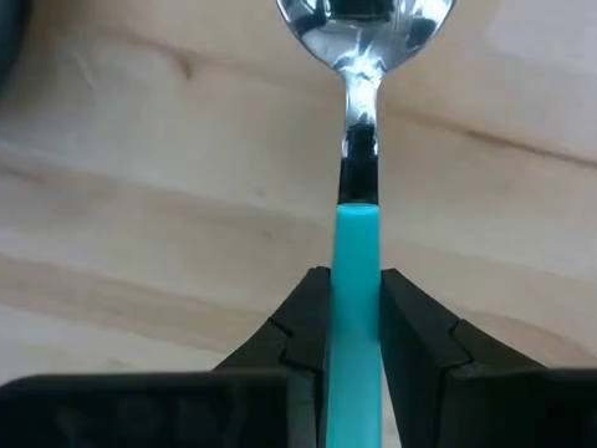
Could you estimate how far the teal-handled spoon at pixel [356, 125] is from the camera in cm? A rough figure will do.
9 centimetres
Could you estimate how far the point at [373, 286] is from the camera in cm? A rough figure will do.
9 centimetres
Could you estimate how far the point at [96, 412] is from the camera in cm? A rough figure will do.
4 centimetres
